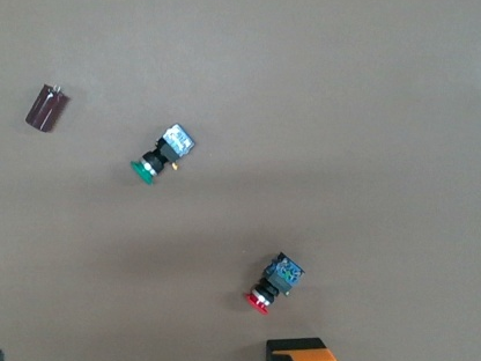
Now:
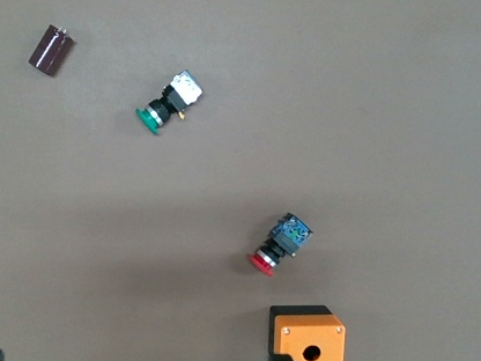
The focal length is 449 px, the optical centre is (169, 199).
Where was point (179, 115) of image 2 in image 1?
[172, 165]
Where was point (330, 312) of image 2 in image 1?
[323, 346]
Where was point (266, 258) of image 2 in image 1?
[260, 298]
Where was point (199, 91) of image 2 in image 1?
[190, 143]
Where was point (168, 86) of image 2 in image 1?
[160, 139]
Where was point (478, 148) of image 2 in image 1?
[461, 185]
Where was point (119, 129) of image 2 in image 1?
[115, 179]
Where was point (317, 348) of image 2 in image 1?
out of view
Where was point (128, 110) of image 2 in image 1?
[123, 162]
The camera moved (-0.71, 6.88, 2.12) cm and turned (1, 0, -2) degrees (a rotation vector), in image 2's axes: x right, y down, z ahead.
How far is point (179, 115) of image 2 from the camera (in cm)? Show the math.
Match in image 1: (172, 165)
Lens distortion: small
Corrected for the turn = (172, 165) rotated by (-1, 0, 2) degrees = (173, 173)
Shift in y = 173 - 115 = 58 px
Pixels from centre = 173 - 199 = -26 px
Depth = (focal length * move down - pixels from centre * move ahead) / shift = (449 * 6.88 - (-26) * 2.12) / 58 = (3089.12 - (-55.12)) / 58 = 3144.24 / 58 = 54.2 cm
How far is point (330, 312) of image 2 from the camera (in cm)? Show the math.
Match in image 1: (323, 346)
Lens distortion: small
Corrected for the turn = (323, 346) rotated by (-1, 0, 2) degrees = (319, 360)
Shift in y = 360 - 312 = 48 px
Pixels from centre = 360 - 199 = 161 px
Depth = (focal length * move down - pixels from centre * move ahead) / shift = (449 * 6.88 - 161 * 2.12) / 48 = (3089.12 - 341.32) / 48 = 2747.8 / 48 = 57.2 cm
